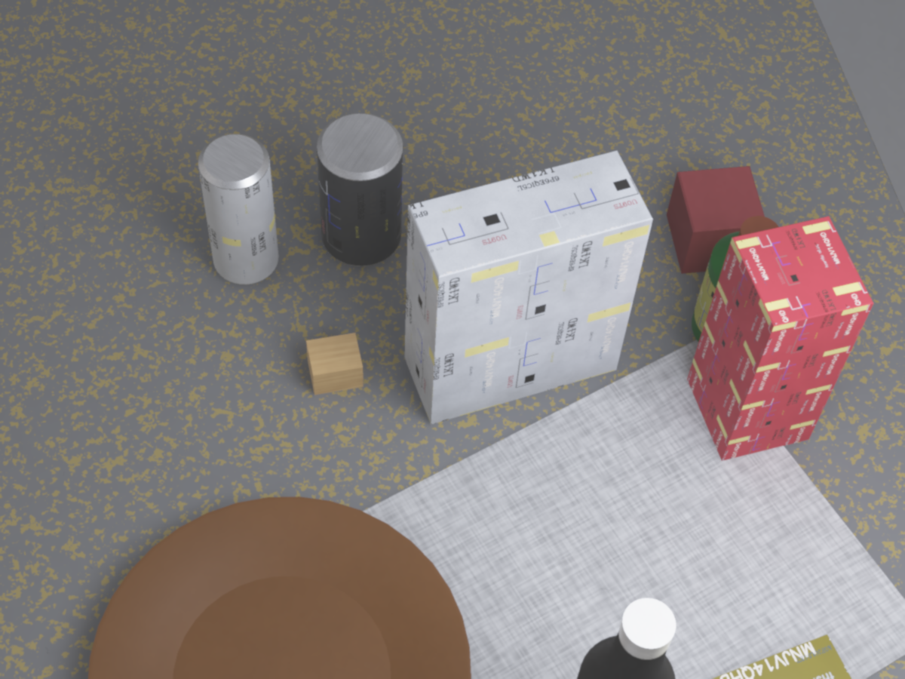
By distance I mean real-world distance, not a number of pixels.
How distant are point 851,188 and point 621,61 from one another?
0.236 meters

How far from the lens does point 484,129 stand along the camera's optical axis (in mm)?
1380

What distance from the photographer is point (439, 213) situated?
3.539 ft

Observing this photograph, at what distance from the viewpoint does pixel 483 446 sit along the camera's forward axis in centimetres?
121.3

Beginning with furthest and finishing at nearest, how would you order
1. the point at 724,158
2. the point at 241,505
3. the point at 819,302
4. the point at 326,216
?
the point at 724,158 → the point at 326,216 → the point at 241,505 → the point at 819,302

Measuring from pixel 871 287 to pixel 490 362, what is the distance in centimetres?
35.0

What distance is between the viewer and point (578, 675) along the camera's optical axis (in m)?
0.971

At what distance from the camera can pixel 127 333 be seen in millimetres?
1255

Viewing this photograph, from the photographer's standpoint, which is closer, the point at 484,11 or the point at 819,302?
the point at 819,302

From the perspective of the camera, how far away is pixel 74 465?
1.191 m

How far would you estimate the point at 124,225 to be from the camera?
1311mm

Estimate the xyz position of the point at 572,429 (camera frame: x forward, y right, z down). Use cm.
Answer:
(122.0, 9.2, 7.0)

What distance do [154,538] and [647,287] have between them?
445 millimetres

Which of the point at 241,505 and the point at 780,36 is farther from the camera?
the point at 780,36

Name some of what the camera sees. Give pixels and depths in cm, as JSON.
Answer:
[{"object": "box", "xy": [522, 284], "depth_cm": 109.5}]

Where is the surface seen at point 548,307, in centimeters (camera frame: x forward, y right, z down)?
(113.4, 6.9, -2.3)

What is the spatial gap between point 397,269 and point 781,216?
33.1 cm

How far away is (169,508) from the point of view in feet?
3.855
